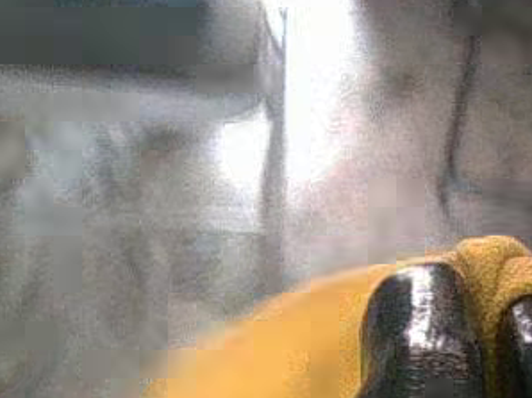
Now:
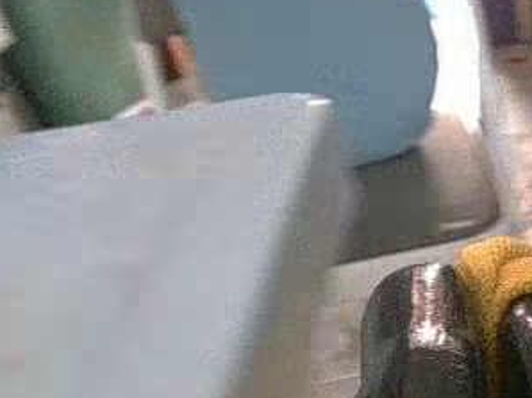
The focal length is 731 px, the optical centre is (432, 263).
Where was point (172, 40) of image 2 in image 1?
out of view
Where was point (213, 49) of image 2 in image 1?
out of view
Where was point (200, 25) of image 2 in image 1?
out of view
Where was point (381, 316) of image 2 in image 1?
on the gripper
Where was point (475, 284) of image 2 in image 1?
on the gripper
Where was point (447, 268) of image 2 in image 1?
on the gripper
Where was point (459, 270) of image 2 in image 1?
on the gripper
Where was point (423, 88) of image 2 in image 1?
out of view
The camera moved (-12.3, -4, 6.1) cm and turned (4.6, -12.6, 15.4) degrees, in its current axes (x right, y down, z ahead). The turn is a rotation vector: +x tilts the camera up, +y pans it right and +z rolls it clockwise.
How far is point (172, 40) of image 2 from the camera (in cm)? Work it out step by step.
Same point in image 1: out of view, so can't triangulate
Depth by eye ~ 87.6 cm
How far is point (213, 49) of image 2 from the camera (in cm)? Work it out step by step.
Same point in image 1: out of view, so can't triangulate
Depth by eye ~ 83.8 cm
